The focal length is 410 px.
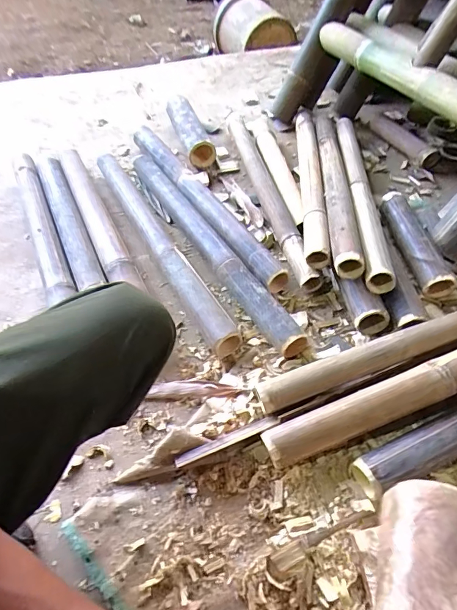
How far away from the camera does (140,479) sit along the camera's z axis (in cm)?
57.9

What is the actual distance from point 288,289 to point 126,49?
173.3cm

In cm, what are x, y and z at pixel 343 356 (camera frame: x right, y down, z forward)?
(17.6, 7.9, 62.4)

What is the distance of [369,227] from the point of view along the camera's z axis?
743 millimetres

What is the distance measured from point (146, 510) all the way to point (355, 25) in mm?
1150

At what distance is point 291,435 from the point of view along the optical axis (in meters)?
0.562

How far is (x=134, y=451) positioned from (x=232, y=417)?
15.5 centimetres

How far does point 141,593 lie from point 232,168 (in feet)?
2.914

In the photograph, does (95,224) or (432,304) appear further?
(95,224)

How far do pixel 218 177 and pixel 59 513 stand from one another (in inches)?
30.66

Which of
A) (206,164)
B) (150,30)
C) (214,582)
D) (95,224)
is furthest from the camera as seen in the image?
(150,30)

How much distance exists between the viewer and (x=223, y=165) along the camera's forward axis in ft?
3.418

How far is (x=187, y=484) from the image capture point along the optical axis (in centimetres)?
57.6

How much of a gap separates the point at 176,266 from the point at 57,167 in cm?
44.3

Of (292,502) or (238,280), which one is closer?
(292,502)

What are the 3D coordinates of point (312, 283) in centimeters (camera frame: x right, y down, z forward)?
(15.6, -4.0, 76.0)

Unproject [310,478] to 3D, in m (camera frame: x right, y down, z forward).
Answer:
(0.114, 0.243, 0.572)

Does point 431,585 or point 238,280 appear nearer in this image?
point 431,585

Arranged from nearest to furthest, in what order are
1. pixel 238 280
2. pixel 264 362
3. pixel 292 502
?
pixel 292 502
pixel 264 362
pixel 238 280

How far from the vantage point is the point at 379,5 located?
108.1 centimetres

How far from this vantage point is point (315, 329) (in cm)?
72.8

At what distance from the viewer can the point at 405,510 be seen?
0.271 metres

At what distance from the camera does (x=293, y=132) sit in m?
1.114
